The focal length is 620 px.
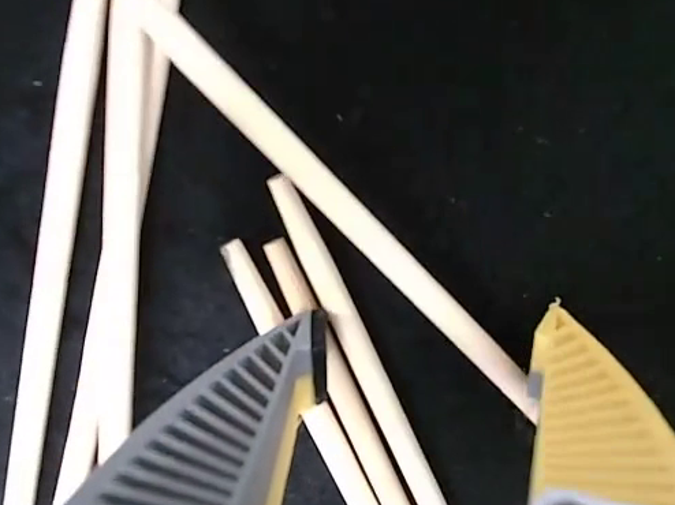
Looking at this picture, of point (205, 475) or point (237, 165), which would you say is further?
point (237, 165)

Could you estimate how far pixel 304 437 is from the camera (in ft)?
0.425

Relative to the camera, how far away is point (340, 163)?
109 mm

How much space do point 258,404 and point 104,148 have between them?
52 mm

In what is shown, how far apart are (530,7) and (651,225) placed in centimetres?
4.5

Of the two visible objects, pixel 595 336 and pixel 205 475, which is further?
pixel 595 336

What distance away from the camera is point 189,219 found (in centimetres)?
11.4

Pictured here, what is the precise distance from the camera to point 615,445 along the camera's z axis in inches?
3.43

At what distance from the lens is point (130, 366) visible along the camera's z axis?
12.5cm

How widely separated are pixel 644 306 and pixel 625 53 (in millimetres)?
47

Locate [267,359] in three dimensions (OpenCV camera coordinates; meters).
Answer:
(-0.012, 0.019, 0.110)

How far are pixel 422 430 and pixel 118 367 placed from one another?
0.204ft

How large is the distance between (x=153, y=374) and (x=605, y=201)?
93 millimetres

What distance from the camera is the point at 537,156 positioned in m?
0.107

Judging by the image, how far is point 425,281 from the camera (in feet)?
0.367

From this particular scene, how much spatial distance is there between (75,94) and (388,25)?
0.177ft

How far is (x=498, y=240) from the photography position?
0.113 m

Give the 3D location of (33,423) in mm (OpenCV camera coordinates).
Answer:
(-62, 35, 131)

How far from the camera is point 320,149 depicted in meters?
0.109

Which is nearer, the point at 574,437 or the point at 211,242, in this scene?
the point at 574,437

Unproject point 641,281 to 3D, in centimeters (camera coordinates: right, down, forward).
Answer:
(5.7, 0.5, 11.5)
